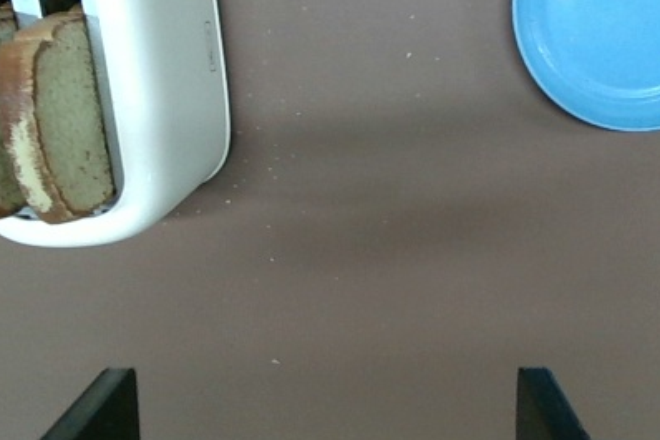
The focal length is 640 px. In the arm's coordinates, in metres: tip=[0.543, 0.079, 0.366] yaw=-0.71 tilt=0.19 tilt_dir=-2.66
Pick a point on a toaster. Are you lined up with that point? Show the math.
Toaster: at (118, 50)
Going straight down, the gripper lands at: (389, 95)
Error right in the picture ~ -0.148 m
Error up in the picture ~ 0.059 m
Picture right, in the arm's axes = (cos(yaw), sin(yaw)) = (cos(-0.71), sin(-0.71)) = (0.758, -0.652)
Picture up, in the arm's axes = (-sin(yaw), cos(yaw)) = (0.652, 0.758)
Move = error right * picture right + error up * picture up = -0.148 * (0.758, -0.652) + 0.059 * (0.652, 0.758) = (-0.074, 0.141) m
New position = tip + move = (0.543, 0.079) + (-0.074, 0.141) = (0.469, 0.220) m
Distance to move = sqrt((-0.074)**2 + 0.141**2) = 0.159 m
Lined up (within 0.02 m)? 0.159 >= 0.02, so no
